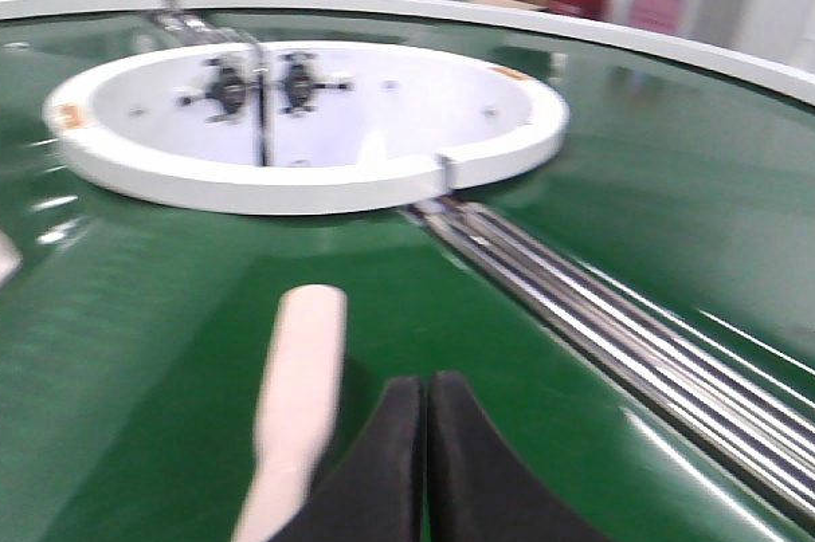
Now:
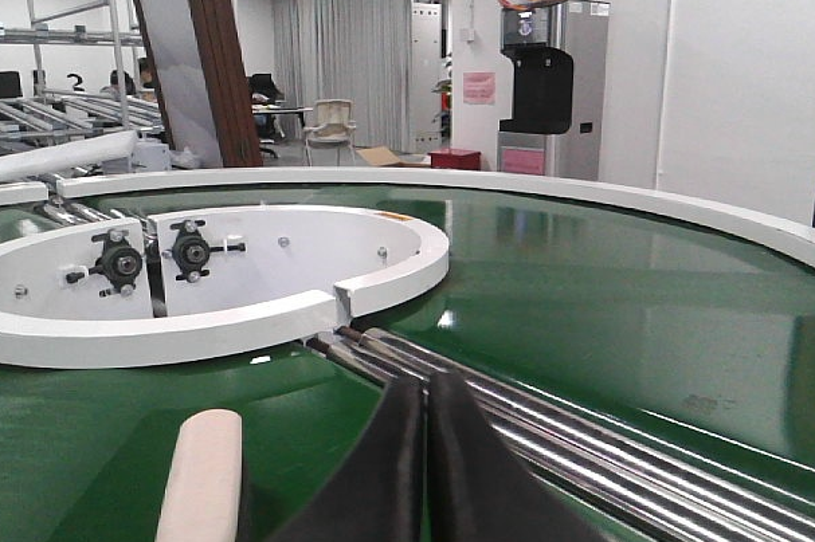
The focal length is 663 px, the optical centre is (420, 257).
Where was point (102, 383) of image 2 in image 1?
[212, 224]
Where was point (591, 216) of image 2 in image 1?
[725, 94]
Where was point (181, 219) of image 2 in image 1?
[291, 51]
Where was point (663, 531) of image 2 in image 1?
[741, 467]
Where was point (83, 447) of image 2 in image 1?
[195, 288]
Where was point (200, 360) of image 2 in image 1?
[303, 215]
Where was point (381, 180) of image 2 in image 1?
[498, 22]
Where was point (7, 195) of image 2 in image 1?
[125, 0]
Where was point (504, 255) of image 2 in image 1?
[620, 131]
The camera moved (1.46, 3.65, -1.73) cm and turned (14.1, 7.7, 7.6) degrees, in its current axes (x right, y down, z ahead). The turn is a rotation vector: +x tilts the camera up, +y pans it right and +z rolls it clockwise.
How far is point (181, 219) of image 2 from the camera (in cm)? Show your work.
Same point in image 1: (291, 51)
Lens distortion: small
Without the rotation = (291, 51) rotated by (-14.1, -7.7, -7.6) degrees = (187, 240)
Parallax in y = 240 − 219 = 21 px
Pixels from centre = 240 − 257 = -17 px
Depth = (focal length × move down − pixels from centre × move ahead) / parallax = (663 × 3.65 − (-17) × (-1.73)) / 21 = (2419.95 − 29.41) / 21 = 2390.54 / 21 = 113.8 cm
